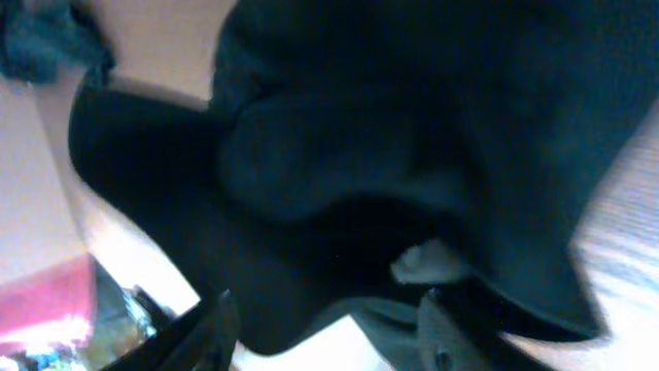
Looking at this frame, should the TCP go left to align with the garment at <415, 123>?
no
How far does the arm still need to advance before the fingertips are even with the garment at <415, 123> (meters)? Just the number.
0.079
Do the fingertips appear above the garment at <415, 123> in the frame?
no
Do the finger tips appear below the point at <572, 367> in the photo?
no
